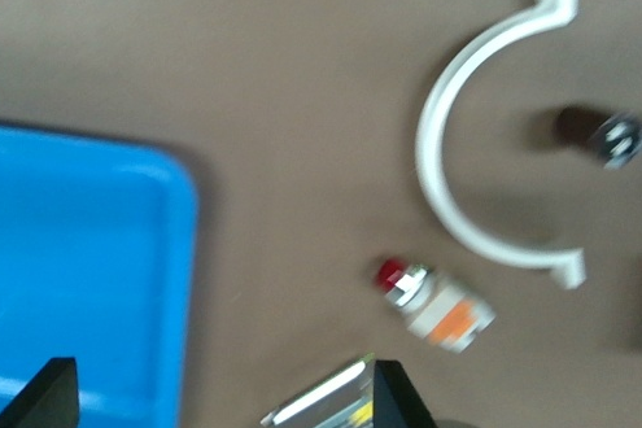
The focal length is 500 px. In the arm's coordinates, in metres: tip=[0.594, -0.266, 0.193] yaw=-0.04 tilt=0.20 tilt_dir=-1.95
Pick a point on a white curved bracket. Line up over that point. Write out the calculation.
White curved bracket: pixel (554, 11)
Going straight down, the gripper lands at: (261, 206)
Error right in the picture ≈ 0.171 m
Error up in the picture ≈ 0.126 m
Picture right, in the arm's axes = (cos(yaw), sin(yaw)) = (cos(-0.04), sin(-0.04)) = (0.999, -0.040)
Picture up, in the arm's axes = (-sin(yaw), cos(yaw)) = (0.040, 0.999)
Move = error right · picture right + error up · picture up = 0.171 · (0.999, -0.040) + 0.126 · (0.040, 0.999) = (0.176, 0.119) m
Goal = tip + move = (0.594, -0.266) + (0.176, 0.119) = (0.770, -0.147) m
Distance to move = √(0.176² + 0.119²) = 0.212 m
Lined up before the move (within 0.02 m)? 0.212 ≥ 0.02, so no
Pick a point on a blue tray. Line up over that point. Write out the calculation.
Blue tray: pixel (3, 249)
Going straight down, the gripper lands at: (261, 206)
Error right in the picture ≈ -0.200 m
Error up in the picture ≈ -0.035 m
Picture right, in the arm's axes = (cos(yaw), sin(yaw)) = (cos(-0.04), sin(-0.04)) = (0.999, -0.040)
Picture up, in the arm's axes = (-sin(yaw), cos(yaw)) = (0.040, 0.999)
Move = error right · picture right + error up · picture up = -0.200 · (0.999, -0.040) + (-0.035) · (0.040, 0.999) = (-0.201, -0.027) m
Goal = tip + move = (0.594, -0.266) + (-0.201, -0.027) = (0.393, -0.293) m
Distance to move = √((-0.201)² + (-0.027)²) = 0.203 m
Lined up before the move (within 0.02 m)? 0.203 ≥ 0.02, so no
